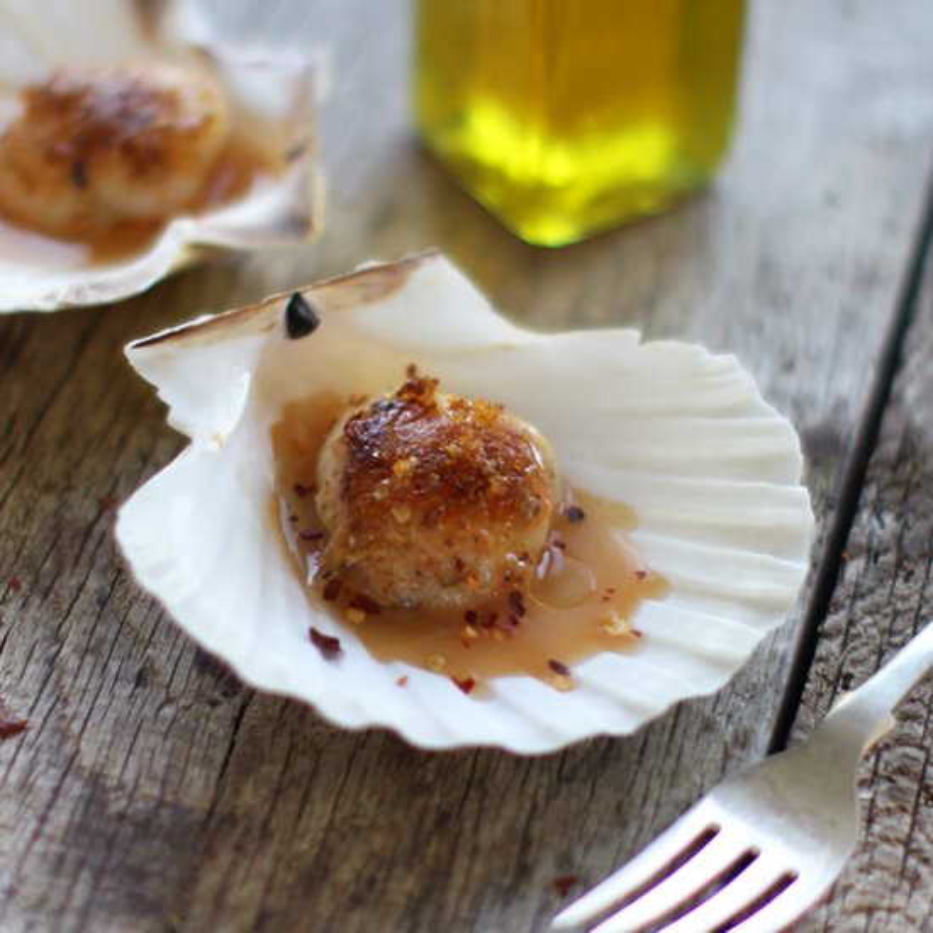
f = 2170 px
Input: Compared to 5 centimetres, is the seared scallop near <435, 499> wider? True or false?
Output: False
